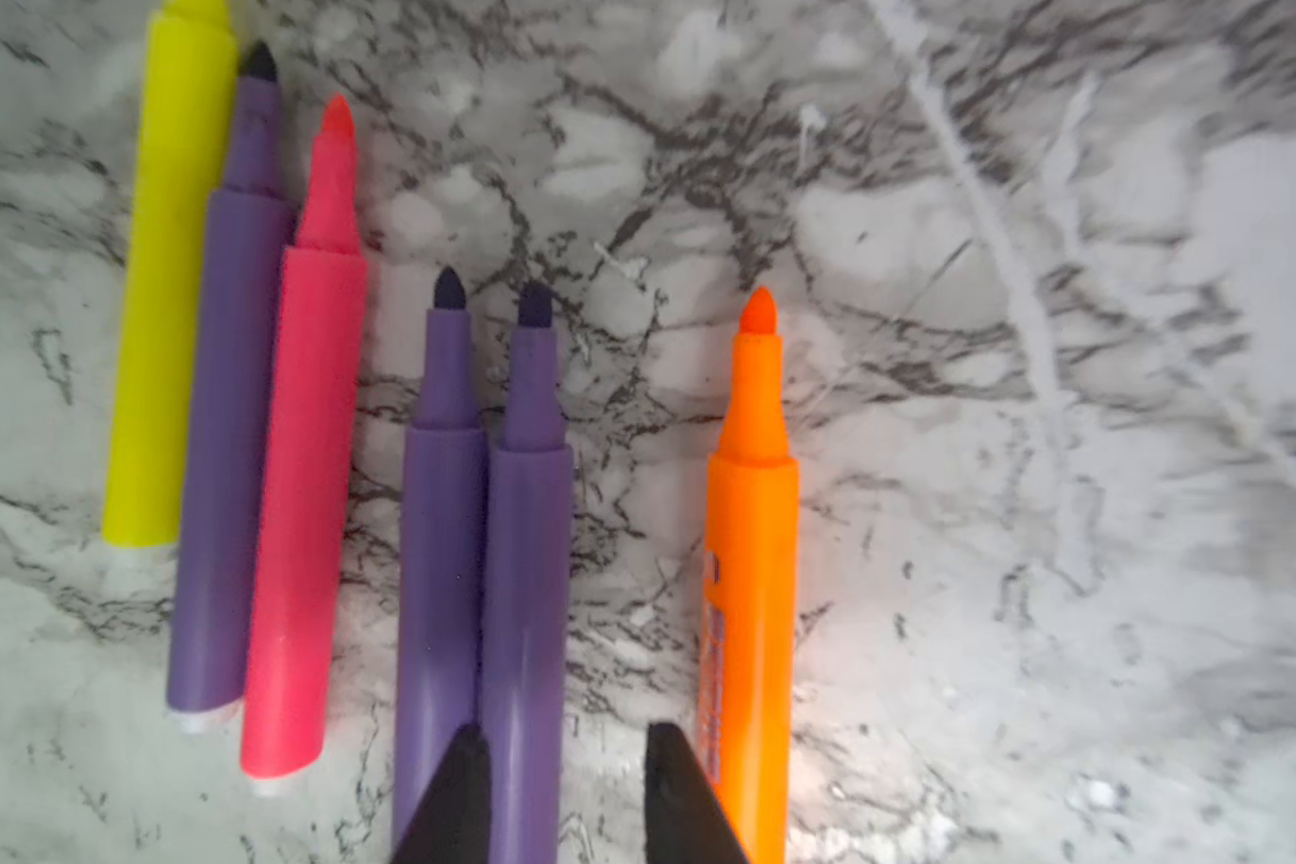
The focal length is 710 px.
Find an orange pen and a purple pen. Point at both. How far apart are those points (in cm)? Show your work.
Orange pen: at (751, 476), depth ≈ 11.3 cm
Purple pen: at (531, 458), depth ≈ 12.1 cm
Difference in the image plane ≈ 3.5 cm
Depth difference = 12.1 − 11.3 = 0.8 cm
Total distance = √(difference in the image plane² + depth difference²) = √(3.5² + 0.8²) = 3.6 cm
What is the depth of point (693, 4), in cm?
12.2
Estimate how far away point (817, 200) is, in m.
0.120
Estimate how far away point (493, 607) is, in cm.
12.5
